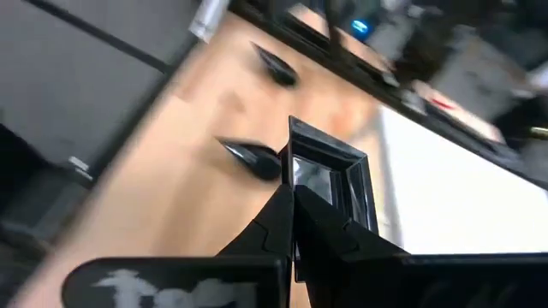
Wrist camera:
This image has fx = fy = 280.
1. Camera distance of the point at (338, 250)?
1) 13 centimetres
2) 6 centimetres
3) 4 centimetres
4) 9 centimetres
2
2. Camera distance of the point at (423, 191)?
1) 14 centimetres
2) 21 centimetres
3) 10 centimetres
4) 6 centimetres
2
3. Camera distance of the point at (85, 229)?
1) 23 centimetres
2) 11 centimetres
1
4. Camera distance of the point at (44, 101)?
1) 53 centimetres
2) 105 centimetres
2
5. Camera distance of the point at (58, 62)?
1) 31 centimetres
2) 60 centimetres
3) 116 centimetres
3
6. Camera distance of the point at (346, 235)?
1) 2 centimetres
2) 3 centimetres
3) 7 centimetres
4) 4 centimetres
3
7. What's the camera's distance to the point at (305, 263)?
1) 2 centimetres
2) 4 centimetres
3) 9 centimetres
3
8. From the point at (346, 235), how far is the point at (423, 191)?
1) 17 centimetres
2) 36 centimetres
3) 8 centimetres
4) 4 centimetres
1
